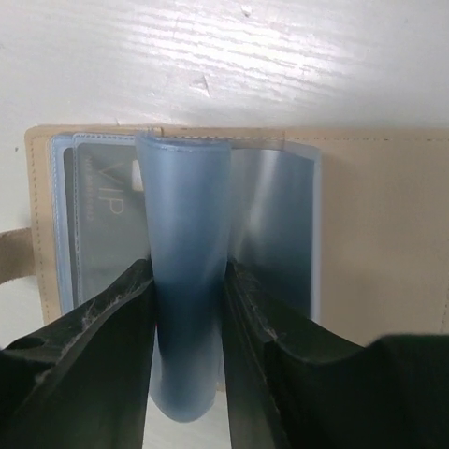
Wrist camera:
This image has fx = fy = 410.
What's the remaining forward stroke to the tan card holder seen at (400, 173)?
Answer:
1.5 centimeters.
Left or right of the claw is the tan card holder seen at (400, 173)?
a. left
b. right
Answer:
b.
